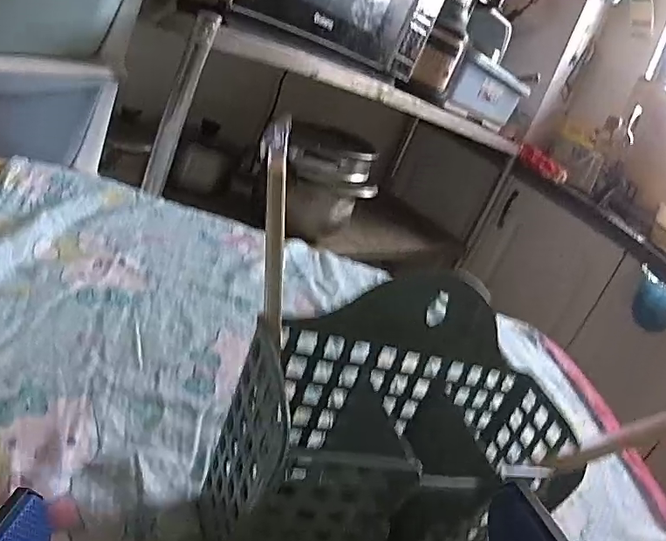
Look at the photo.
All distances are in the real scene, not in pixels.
Euclidean point (x=210, y=487)–point (x=427, y=251):
123.6 centimeters
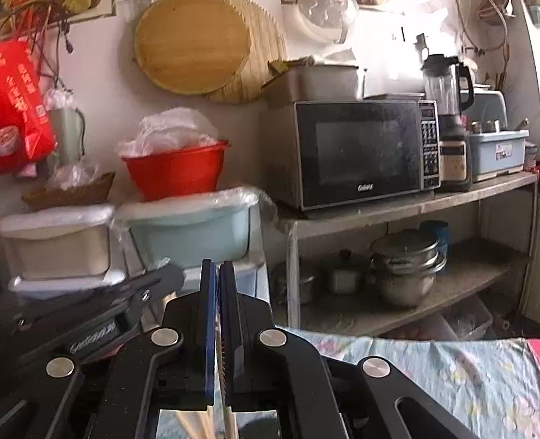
Euclidean point (x=400, y=183)–point (x=174, y=386):
90.1 centimeters
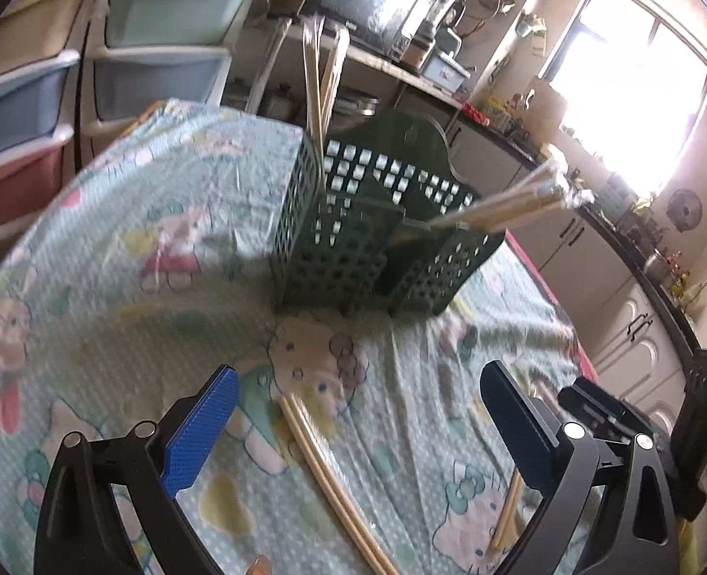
Euclidean point (x=405, y=311)–point (x=109, y=297):
25.5 centimeters
